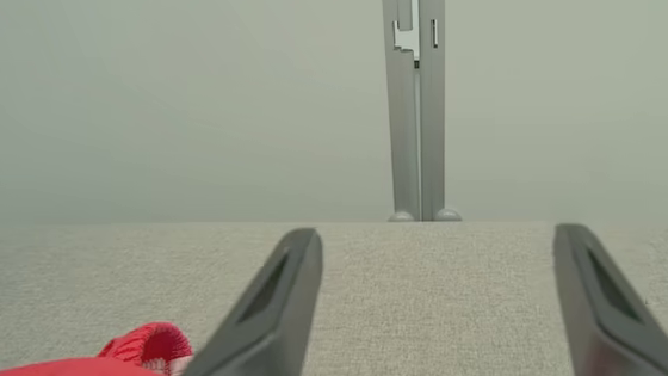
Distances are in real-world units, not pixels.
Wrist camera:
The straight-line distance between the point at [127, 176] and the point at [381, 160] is 36.6cm.
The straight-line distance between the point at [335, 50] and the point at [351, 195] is 20.2cm.
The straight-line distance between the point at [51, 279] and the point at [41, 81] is 47.9cm.
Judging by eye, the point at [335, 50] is 76.2cm from the camera.
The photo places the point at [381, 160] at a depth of 80.8cm.
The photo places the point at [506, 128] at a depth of 76.6cm.
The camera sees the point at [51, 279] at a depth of 46.1cm.
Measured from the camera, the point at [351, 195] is 83.6cm away.
